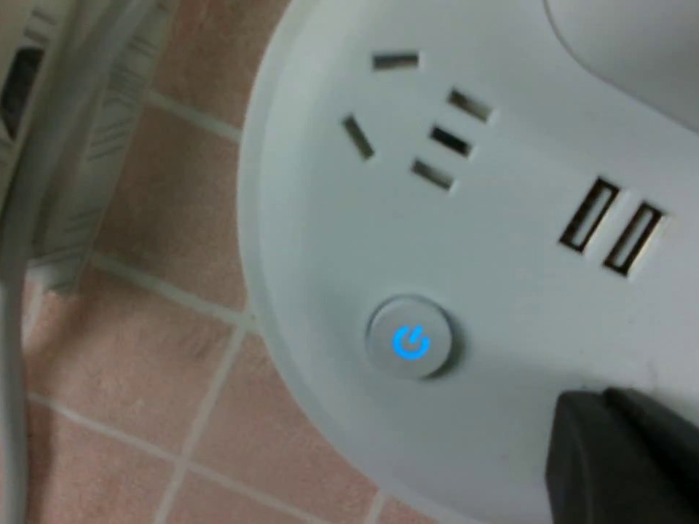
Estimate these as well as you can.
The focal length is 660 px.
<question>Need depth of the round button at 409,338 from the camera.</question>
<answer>That's 4.7 inches.</answer>
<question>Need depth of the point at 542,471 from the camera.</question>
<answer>That's 4.9 inches.</answer>
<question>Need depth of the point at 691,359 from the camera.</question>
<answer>That's 4.6 inches.</answer>
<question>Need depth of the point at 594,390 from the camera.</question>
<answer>That's 4.7 inches.</answer>
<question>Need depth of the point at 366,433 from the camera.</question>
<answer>That's 5.0 inches.</answer>
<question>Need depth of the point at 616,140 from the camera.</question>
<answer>That's 4.4 inches.</answer>
